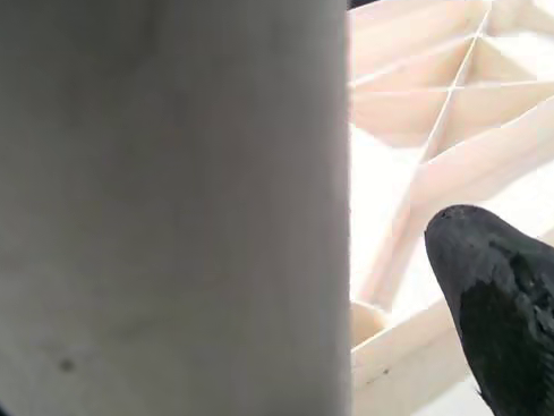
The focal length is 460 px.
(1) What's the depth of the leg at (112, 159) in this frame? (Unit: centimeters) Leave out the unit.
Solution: 4.7
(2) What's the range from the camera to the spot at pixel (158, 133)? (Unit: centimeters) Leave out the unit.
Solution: 4.8
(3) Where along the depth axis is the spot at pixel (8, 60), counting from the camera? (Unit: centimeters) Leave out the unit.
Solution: 4.1
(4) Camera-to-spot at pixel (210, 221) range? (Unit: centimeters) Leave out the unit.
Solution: 5.3
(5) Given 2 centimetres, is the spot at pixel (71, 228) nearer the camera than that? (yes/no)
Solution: No
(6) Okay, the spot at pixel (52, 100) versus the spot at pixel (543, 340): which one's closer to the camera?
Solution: spot at pixel (52, 100)
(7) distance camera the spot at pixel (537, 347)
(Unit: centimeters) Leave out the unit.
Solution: 6.6
